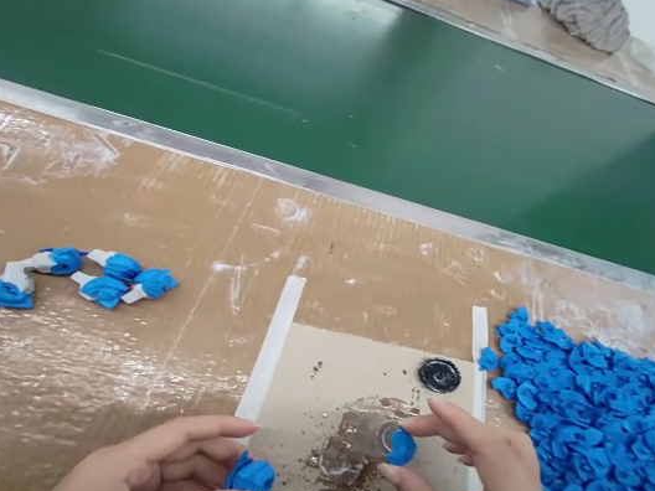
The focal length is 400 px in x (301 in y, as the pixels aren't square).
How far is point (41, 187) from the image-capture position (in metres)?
0.31

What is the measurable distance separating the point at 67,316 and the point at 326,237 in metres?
0.22

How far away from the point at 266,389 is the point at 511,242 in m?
0.33

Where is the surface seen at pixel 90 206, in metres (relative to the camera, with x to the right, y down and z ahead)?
(-0.190, -0.041, 0.312)

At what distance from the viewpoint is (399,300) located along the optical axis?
0.35 m

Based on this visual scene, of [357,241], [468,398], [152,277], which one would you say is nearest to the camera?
[152,277]

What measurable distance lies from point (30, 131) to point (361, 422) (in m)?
0.41

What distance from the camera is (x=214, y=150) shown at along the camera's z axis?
1.287 feet

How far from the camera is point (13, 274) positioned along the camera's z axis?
0.807ft

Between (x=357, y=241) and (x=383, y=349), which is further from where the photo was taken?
(x=357, y=241)

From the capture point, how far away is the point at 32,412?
220 mm

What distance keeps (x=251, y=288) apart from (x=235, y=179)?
14.2cm

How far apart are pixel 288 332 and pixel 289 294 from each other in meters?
0.04

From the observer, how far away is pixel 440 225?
16.80 inches

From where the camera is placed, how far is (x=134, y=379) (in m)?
0.25

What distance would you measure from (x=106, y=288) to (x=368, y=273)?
210 mm

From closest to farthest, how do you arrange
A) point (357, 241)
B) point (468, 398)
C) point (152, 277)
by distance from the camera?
point (152, 277) < point (468, 398) < point (357, 241)

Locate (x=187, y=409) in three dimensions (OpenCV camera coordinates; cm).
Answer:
(-9.2, 14.3, 24.6)

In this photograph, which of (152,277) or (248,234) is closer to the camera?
(152,277)

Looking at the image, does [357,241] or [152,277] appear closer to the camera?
[152,277]

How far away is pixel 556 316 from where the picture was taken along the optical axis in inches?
15.89

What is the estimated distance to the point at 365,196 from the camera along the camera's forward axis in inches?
16.50

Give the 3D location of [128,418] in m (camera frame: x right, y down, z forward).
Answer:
(-0.125, 0.143, 0.232)
